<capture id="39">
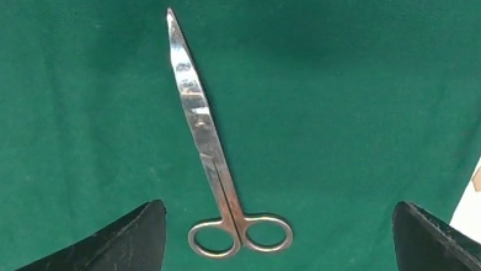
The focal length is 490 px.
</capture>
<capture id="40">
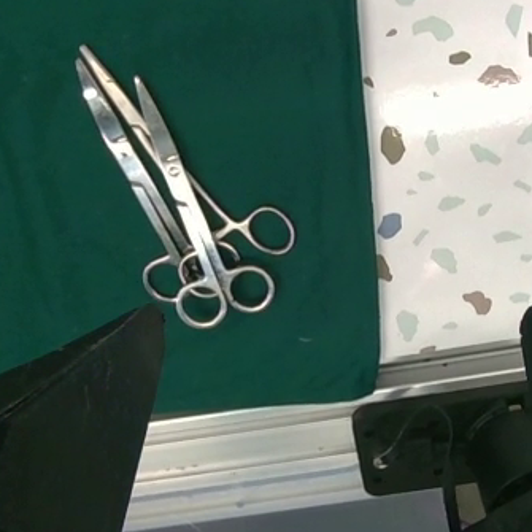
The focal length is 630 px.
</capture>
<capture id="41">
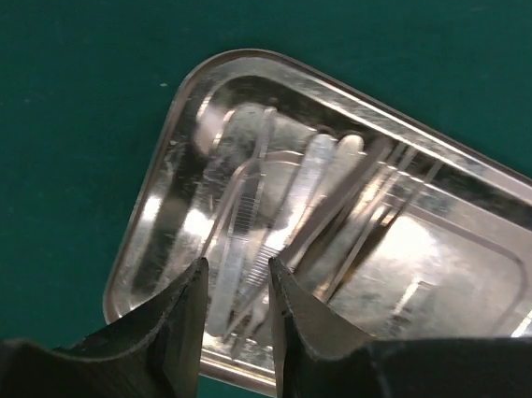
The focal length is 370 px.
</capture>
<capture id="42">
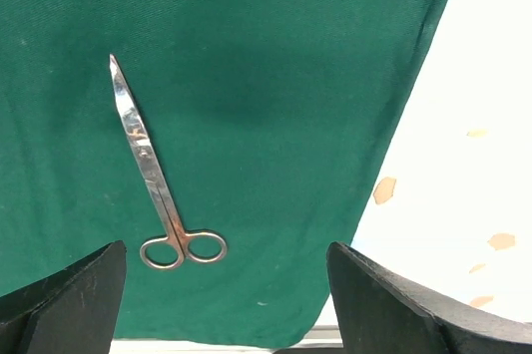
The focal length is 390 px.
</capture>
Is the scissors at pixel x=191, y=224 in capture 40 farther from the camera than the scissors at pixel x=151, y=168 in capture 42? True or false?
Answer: true
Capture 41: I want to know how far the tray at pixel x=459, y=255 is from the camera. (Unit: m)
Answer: 0.191 metres
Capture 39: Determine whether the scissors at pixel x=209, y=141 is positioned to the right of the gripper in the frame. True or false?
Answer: false
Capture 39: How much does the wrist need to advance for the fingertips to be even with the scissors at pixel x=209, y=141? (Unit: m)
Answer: 0.057 metres
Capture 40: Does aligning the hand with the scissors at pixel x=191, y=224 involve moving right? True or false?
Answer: false
